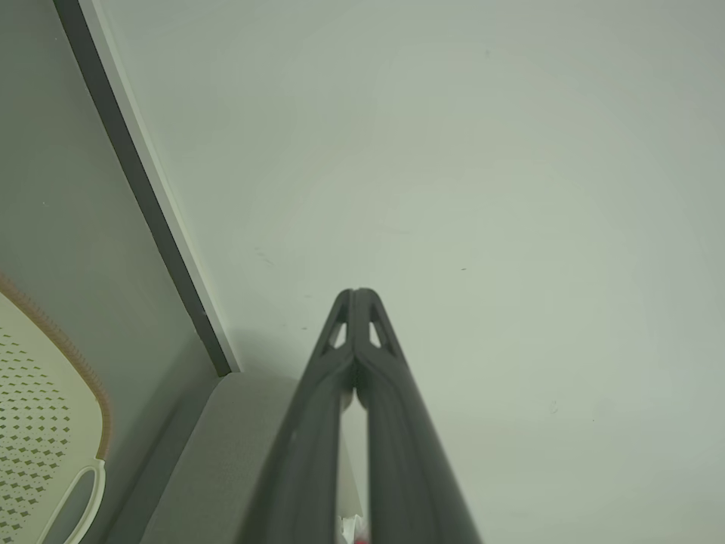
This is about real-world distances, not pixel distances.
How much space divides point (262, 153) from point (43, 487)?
53.0cm

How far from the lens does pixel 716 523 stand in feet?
2.774

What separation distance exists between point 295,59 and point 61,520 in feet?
2.118

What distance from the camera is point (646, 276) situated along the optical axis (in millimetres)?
624

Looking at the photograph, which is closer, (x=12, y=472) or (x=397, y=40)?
(x=12, y=472)

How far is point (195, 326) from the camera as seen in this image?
2.586ft

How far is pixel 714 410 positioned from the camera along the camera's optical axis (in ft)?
2.506

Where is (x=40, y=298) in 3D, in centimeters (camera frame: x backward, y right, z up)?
(-47.9, -44.7, -3.7)

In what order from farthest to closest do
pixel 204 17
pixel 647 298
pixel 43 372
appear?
pixel 647 298 > pixel 204 17 > pixel 43 372

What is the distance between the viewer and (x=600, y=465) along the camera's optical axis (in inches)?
34.74

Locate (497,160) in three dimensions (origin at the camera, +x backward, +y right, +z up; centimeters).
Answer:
(-58.1, 21.2, 17.5)

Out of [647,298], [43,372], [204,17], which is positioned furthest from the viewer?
[647,298]

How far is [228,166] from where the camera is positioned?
0.610 metres

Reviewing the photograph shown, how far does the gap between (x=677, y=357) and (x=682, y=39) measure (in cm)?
57.5

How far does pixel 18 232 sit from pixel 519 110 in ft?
2.351

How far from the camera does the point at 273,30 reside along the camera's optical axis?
1.682 feet

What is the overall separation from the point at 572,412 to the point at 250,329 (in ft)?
2.411

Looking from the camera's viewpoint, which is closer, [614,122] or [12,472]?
[12,472]

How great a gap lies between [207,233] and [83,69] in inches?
12.03

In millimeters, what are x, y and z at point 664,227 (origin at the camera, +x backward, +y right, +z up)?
(-580, 482, 72)

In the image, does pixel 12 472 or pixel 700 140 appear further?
pixel 700 140

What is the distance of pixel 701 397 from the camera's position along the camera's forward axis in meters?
0.756

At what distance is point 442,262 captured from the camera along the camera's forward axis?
67.3cm
